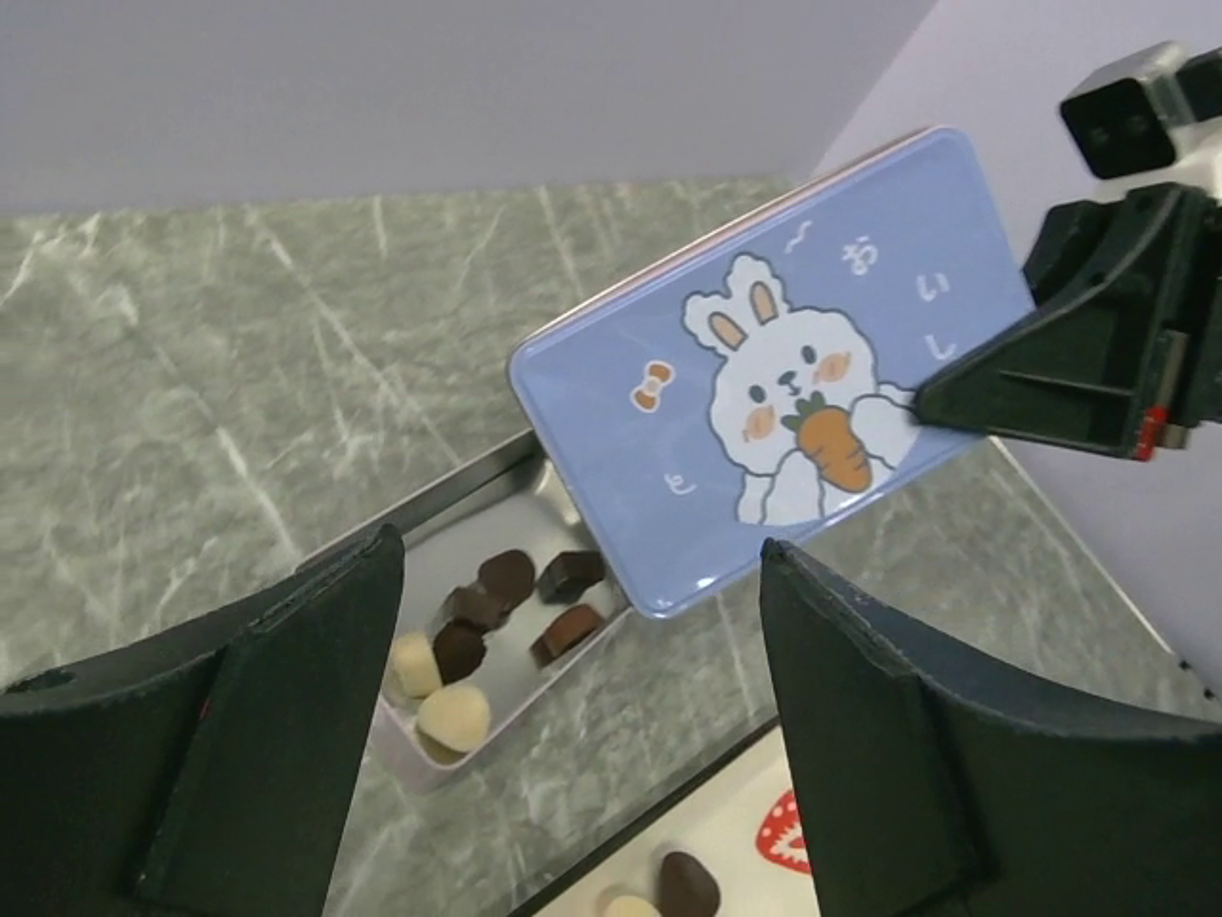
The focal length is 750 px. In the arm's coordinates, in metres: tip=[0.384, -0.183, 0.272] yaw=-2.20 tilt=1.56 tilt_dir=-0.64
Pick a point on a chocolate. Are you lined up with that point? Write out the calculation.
Chocolate: pixel (579, 621)
Where the gripper would land, going straight down: (372, 826)
Offset right in the picture ≈ 0.085 m
Offset up in the picture ≈ 0.105 m
Picture right, in the arm's axes = (cos(yaw), sin(yaw)) = (cos(-2.20), sin(-2.20)) = (-0.589, -0.808)
Picture up, in the arm's axes = (-sin(yaw), cos(yaw)) = (0.808, -0.589)
Move = offset right × picture right + offset up × picture up = 0.085 × (-0.589, -0.808) + 0.105 × (0.808, -0.589) = (0.035, -0.131) m
New position = tip + move = (0.384, -0.183) + (0.035, -0.131) = (0.419, -0.314) m
Length of the move = √(0.035² + (-0.131)²) = 0.136 m
Lined up (within 0.02 m)? 0.136 ≥ 0.02, so no
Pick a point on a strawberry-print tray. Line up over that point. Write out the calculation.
Strawberry-print tray: pixel (736, 822)
Where the gripper would land, going straight down: (372, 826)
Offset right in the picture ≈ 0.188 m
Offset up in the picture ≈ 0.021 m
Picture right, in the arm's axes = (cos(yaw), sin(yaw)) = (cos(-2.20), sin(-2.20)) = (-0.589, -0.808)
Picture up, in the arm's axes = (-sin(yaw), cos(yaw)) = (0.808, -0.589)
Move = offset right × picture right + offset up × picture up = 0.188 × (-0.589, -0.808) + 0.021 × (0.808, -0.589) = (-0.094, -0.164) m
New position = tip + move = (0.384, -0.183) + (-0.094, -0.164) = (0.290, -0.347) m
Length of the move = √((-0.094)² + (-0.164)²) = 0.189 m
Already lined up (within 0.02 m)? 0.189 ≥ 0.02, so no
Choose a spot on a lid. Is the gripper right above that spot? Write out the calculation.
Lid: pixel (715, 405)
Where the gripper would land, going straight down: (372, 826)
Offset right in the picture ≈ 0.068 m
Offset up in the picture ≈ 0.107 m
Picture right, in the arm's axes = (cos(yaw), sin(yaw)) = (cos(-2.20), sin(-2.20)) = (-0.589, -0.808)
Picture up, in the arm's axes = (-sin(yaw), cos(yaw)) = (0.808, -0.589)
Move = offset right × picture right + offset up × picture up = 0.068 × (-0.589, -0.808) + 0.107 × (0.808, -0.589) = (0.046, -0.118) m
New position = tip + move = (0.384, -0.183) + (0.046, -0.118) = (0.430, -0.301) m
Length of the move = √(0.046² + (-0.118)²) = 0.127 m
Lined up (within 0.02 m)? 0.127 ≥ 0.02, so no
